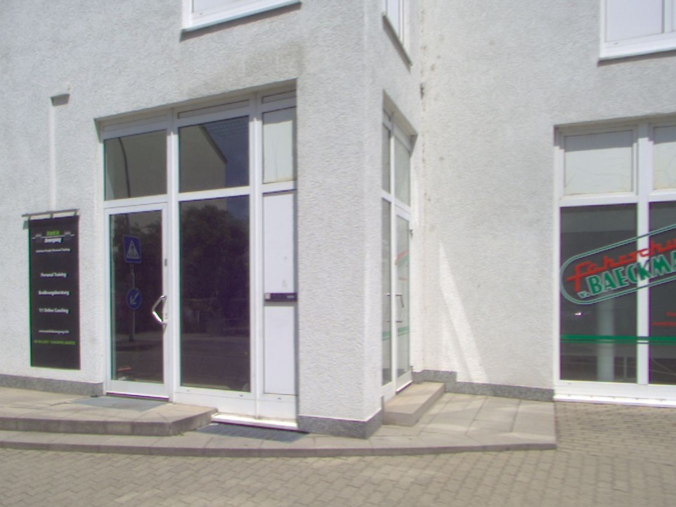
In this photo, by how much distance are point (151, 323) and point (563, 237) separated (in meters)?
10.4

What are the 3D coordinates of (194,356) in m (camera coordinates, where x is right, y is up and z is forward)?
(-2.61, -1.78, 10.60)

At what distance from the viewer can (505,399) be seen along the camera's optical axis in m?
7.93

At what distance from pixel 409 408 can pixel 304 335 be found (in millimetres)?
1455

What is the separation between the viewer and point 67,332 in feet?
23.2

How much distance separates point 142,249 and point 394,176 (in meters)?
9.82

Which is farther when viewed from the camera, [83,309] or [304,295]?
[83,309]

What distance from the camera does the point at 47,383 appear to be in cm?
715

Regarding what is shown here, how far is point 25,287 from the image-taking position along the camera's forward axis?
7457mm

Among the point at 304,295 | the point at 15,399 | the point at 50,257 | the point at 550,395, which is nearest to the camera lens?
the point at 304,295

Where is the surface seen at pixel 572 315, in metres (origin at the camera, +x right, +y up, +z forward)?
(2.94, -0.77, 7.93)

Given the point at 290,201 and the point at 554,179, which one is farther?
the point at 554,179

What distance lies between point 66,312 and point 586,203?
6.57 metres

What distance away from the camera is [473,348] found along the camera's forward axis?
26.8 ft

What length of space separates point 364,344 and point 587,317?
11.9 feet

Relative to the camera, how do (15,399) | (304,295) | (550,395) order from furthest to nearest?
(550,395) → (15,399) → (304,295)

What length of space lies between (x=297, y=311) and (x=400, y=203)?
2796 mm

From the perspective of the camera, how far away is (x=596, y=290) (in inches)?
309

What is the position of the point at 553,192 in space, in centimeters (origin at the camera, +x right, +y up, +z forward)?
(268, 72, 800)

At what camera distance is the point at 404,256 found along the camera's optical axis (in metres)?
8.49

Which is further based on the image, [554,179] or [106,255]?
[554,179]

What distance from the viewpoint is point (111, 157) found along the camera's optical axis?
7217 mm

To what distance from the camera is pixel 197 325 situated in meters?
10.5
